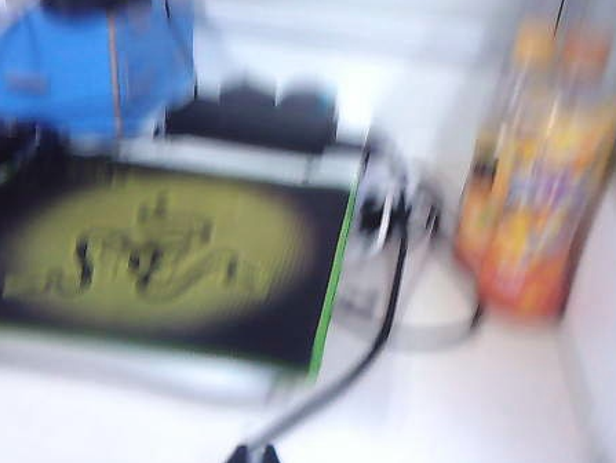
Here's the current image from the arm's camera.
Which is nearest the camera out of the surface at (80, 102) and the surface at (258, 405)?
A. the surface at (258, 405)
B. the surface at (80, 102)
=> A.
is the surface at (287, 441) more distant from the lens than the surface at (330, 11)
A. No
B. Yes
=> A.
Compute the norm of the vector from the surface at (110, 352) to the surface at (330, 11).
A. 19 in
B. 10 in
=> A.
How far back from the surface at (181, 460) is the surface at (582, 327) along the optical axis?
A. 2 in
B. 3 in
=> B.
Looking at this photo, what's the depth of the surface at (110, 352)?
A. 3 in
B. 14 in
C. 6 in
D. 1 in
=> B.
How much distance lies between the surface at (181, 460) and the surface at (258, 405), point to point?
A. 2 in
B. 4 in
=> A.
